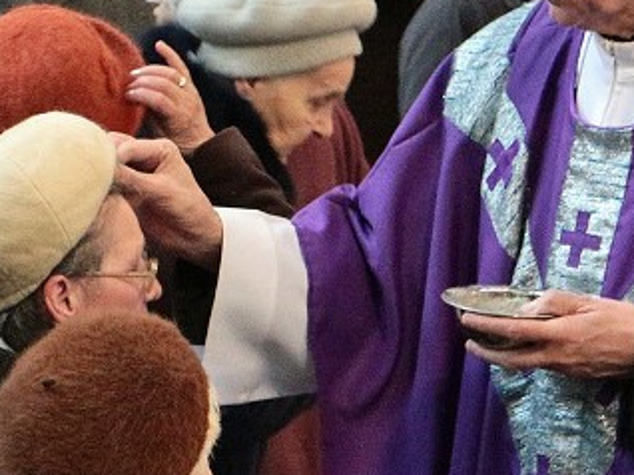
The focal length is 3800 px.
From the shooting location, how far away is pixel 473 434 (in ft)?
19.8

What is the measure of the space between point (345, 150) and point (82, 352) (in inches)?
167

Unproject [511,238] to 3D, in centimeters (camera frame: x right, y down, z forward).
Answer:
(31, 0, 600)

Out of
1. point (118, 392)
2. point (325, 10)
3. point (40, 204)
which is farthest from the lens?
point (325, 10)

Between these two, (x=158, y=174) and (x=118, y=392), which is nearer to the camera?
(x=118, y=392)

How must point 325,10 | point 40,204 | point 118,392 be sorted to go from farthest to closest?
point 325,10
point 40,204
point 118,392

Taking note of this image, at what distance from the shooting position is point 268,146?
7.31 m

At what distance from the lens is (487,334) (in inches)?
214

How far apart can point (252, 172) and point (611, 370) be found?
3.82ft

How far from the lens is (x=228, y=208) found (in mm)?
6233

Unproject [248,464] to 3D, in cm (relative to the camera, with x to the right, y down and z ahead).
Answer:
(-12, 39, 659)

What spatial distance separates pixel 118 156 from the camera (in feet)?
18.8

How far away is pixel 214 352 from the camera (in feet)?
20.0

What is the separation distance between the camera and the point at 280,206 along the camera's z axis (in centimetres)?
658

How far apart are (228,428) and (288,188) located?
108 cm

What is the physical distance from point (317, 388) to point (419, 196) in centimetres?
36

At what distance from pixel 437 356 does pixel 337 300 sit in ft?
0.61

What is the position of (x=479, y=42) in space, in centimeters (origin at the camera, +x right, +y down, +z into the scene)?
(27, -32, 631)

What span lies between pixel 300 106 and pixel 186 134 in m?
1.09

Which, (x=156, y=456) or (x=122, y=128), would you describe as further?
(x=122, y=128)

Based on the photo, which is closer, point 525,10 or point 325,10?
point 525,10

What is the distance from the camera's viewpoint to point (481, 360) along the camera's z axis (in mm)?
5949

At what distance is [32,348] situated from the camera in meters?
4.47
